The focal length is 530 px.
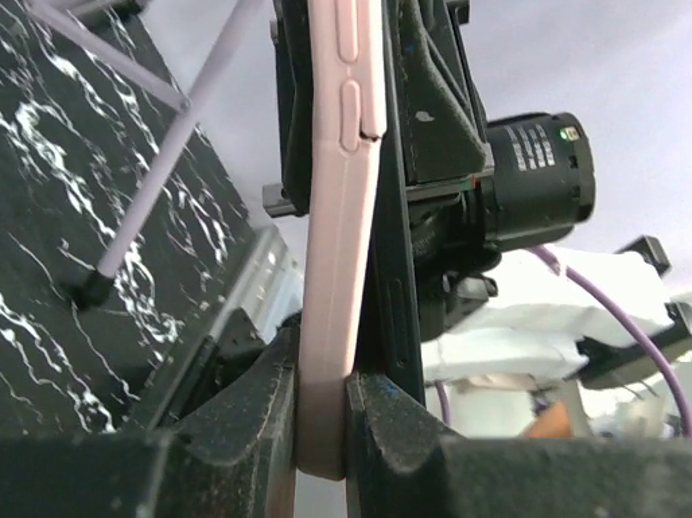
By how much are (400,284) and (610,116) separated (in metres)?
0.589

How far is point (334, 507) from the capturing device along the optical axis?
0.645m

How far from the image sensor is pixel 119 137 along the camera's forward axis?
0.472 metres

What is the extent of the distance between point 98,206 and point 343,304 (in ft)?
1.238

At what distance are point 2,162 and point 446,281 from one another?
0.299 meters

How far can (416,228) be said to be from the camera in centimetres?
25.0

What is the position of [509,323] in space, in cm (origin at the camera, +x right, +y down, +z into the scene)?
(12.3, 4.9, 39.9)

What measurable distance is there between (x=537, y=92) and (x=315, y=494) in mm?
528

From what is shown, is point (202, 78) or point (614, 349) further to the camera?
point (614, 349)

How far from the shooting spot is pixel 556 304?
0.372m

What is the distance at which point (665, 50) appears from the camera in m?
0.571

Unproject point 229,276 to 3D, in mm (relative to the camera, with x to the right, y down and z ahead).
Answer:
(-130, 20, 585)

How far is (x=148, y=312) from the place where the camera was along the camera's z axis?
433 millimetres

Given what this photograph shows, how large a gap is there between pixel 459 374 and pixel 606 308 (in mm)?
128

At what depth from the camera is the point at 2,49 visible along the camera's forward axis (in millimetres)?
375

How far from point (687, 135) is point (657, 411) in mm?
339

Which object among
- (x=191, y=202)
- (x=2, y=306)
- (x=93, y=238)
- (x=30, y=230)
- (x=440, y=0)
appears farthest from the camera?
(x=191, y=202)

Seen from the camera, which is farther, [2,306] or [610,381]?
[610,381]

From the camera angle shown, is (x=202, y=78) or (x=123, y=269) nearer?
(x=202, y=78)

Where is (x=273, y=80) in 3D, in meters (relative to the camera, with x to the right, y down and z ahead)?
(-0.085, -0.210, 0.624)

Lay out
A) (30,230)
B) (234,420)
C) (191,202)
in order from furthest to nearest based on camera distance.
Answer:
(191,202) > (30,230) > (234,420)

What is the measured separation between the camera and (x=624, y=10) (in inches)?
21.79

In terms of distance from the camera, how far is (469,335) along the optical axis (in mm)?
433
